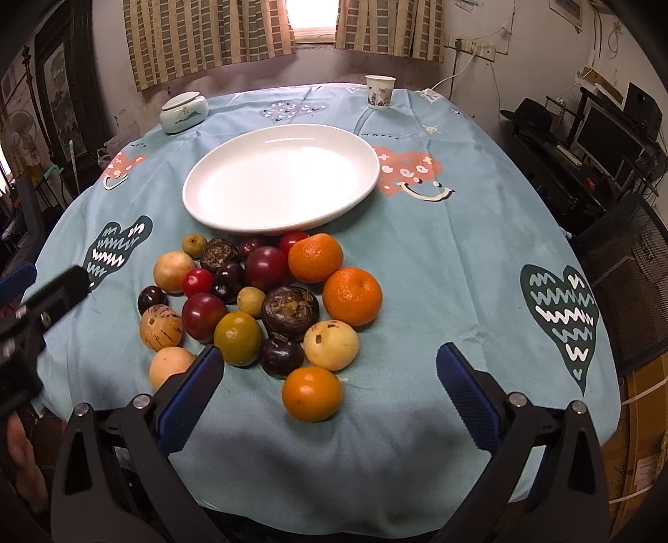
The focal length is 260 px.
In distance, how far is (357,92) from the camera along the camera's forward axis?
0.585 meters

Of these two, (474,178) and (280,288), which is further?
(474,178)

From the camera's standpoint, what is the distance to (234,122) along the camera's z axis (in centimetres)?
49.3

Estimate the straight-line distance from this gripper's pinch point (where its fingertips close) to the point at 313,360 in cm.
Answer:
5.0

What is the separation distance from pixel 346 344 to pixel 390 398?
0.054 metres

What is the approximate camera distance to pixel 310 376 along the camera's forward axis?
0.491ft

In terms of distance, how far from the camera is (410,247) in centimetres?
25.5

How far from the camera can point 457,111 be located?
0.508m

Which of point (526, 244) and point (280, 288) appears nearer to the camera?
point (280, 288)

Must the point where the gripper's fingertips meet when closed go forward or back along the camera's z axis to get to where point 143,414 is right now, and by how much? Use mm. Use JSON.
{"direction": "back", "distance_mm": 75}

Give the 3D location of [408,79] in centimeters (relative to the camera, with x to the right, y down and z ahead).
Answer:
(36.9, -92.7, 92.8)

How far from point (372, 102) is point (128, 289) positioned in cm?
61.4

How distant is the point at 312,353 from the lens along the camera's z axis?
172 millimetres

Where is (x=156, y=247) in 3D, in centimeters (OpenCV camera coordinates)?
(-21.5, -3.2, 26.2)

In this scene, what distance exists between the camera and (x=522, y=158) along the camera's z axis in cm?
89.0

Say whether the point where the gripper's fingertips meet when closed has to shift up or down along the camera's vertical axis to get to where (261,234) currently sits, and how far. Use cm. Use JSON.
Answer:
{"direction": "up", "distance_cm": 7.4}

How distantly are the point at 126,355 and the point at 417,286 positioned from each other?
289 mm

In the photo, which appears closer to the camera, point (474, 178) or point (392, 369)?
point (392, 369)

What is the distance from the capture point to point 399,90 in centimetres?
59.4

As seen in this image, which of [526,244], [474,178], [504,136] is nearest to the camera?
[526,244]

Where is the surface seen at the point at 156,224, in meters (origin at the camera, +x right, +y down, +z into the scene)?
(-0.238, -0.066, 0.288)

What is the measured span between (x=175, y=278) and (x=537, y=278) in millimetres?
379

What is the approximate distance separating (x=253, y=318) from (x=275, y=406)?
68 millimetres

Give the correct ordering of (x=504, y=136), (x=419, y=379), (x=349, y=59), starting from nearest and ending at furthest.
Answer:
(x=419, y=379), (x=349, y=59), (x=504, y=136)

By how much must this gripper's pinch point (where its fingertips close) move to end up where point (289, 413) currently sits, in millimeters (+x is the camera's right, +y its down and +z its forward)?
(-28, 55, 20)

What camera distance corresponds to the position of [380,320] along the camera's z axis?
0.209 metres

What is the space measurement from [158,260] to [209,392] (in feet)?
0.608
